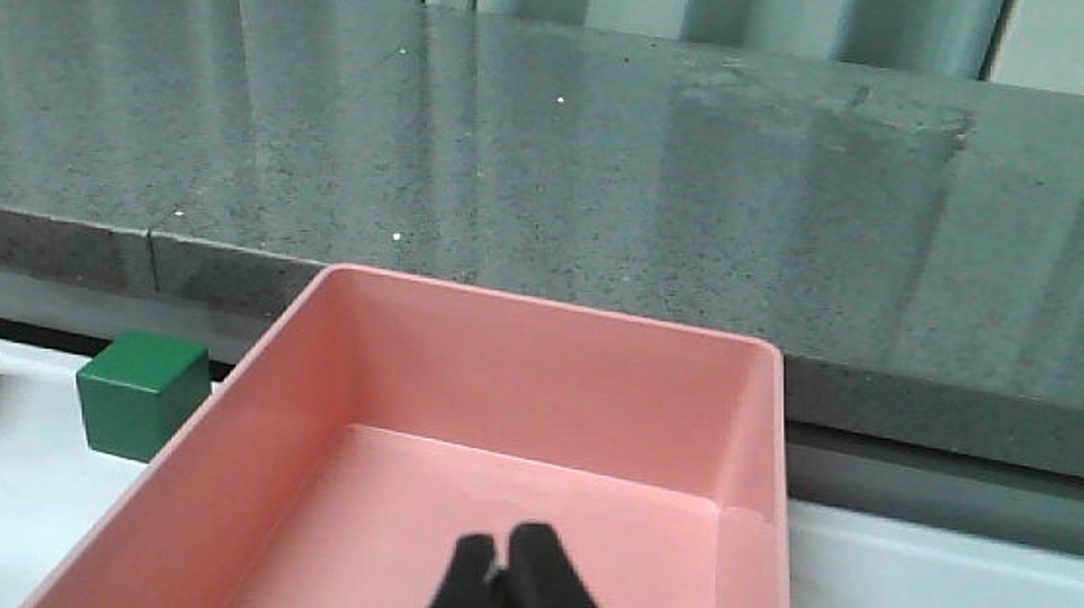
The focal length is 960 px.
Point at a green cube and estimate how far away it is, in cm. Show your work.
Location: (143, 386)
Edges: (89, 440), (186, 342)
Apparent size = √((186 − 89)² + (440 − 342)²) = 138 px
True size ≈ 7.2 cm
Distance = focal length × true size / apparent size = 960 × 7.2 / 138 = 50.1 cm
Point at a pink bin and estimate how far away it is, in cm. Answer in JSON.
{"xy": [408, 412], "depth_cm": 54.3}
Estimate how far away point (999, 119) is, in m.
0.902
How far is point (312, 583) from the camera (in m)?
0.445
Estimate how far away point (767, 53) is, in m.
1.037
